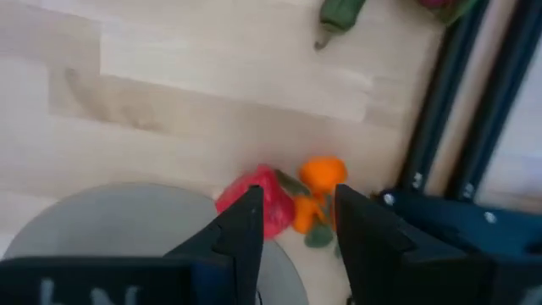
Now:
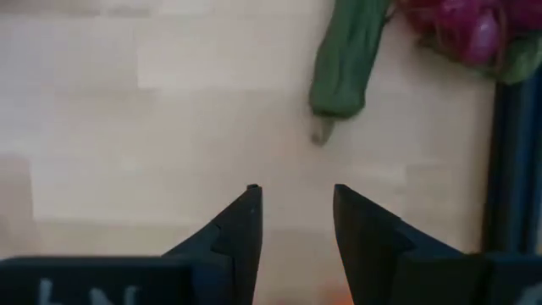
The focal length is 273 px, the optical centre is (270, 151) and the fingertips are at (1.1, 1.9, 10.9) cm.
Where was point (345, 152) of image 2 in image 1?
[335, 60]
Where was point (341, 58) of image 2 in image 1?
out of view
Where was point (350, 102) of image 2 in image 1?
[346, 19]
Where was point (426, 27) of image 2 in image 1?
out of view
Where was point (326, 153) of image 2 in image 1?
[322, 58]
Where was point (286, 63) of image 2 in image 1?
out of view
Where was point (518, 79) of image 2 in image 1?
[456, 19]
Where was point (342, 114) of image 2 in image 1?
[340, 26]
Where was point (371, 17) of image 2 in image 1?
out of view
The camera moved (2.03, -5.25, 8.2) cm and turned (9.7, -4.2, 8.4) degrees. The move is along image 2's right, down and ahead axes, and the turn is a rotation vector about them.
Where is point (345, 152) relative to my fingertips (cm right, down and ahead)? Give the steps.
Same point in image 1: (335, 60)
Lens distortion: small
Without the rotation = (335, 60) rotated by (-9.7, 4.2, -8.4) degrees = (343, 98)
Parallax in y = 98 - 152 = -54 px
Pixels from centre = 98 - 151 = -53 px
Depth = (focal length * move down - pixels from centre * move ahead) / parallax = (273 * (-5.25) - (-53) * 8.2) / (-54) = (-1433.25 - (-434.6)) / (-54) = -998.65 / (-54) = 18.5 cm
Right of the camera = (x - centre x) * depth / focal length = (345 - 270) * 18.5 / 273 = 5.1 cm
Down from the camera = (y - centre y) * depth / focal length = (152 - 151) * 18.5 / 273 = 0.1 cm
From the fingertips = (right, down, depth) - fingertips = (5.1, 0.1, 18.5) - (1.1, 1.9, 10.9) = (4.0, -1.8, 7.6) cm
Is that point where the fingertips would close? no
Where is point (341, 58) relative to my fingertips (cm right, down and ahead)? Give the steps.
Same point in image 1: out of view, so can't triangulate
Depth by eye ~ 15.0 cm
Right of the camera = (x - centre x) * depth / focal length = (341 - 270) * 15.0 / 273 = 3.9 cm
Down from the camera = (y - centre y) * depth / focal length = (58 - 151) * 15.0 / 273 = -5.1 cm
From the fingertips = (right, down, depth) - fingertips = (3.9, -5.1, 15.0) - (1.1, 1.9, 10.9) = (2.8, -7.0, 4.1) cm
Is that point where the fingertips would close? no
